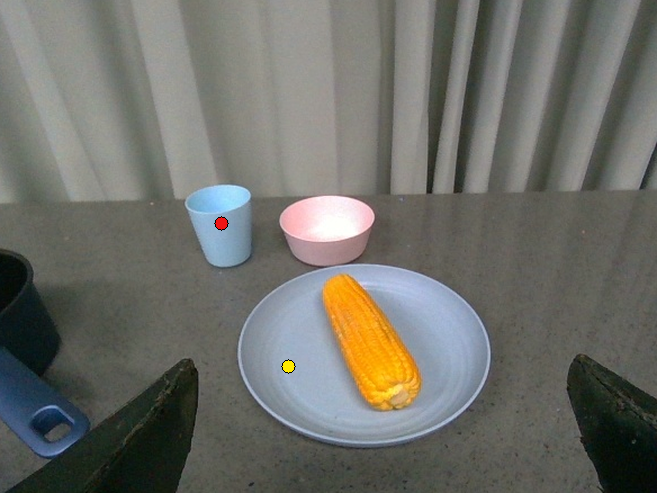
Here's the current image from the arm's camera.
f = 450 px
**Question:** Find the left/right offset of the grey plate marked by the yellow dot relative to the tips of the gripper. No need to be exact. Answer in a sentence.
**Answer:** The lateral shift required before the jaws line up with the grey plate marked by the yellow dot is 2 in to the left.

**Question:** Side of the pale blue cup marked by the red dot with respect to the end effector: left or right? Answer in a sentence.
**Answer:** Relative to the end effector, the pale blue cup marked by the red dot falls on the left.

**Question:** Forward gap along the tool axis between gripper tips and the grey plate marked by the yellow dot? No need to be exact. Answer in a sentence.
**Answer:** Along the gripper's pointing direction, the grey plate marked by the yellow dot lies ahead of the fingertips by 9 in.

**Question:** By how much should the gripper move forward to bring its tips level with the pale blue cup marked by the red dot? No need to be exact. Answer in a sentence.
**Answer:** The axial distance from the jaws to the pale blue cup marked by the red dot is 15 in.

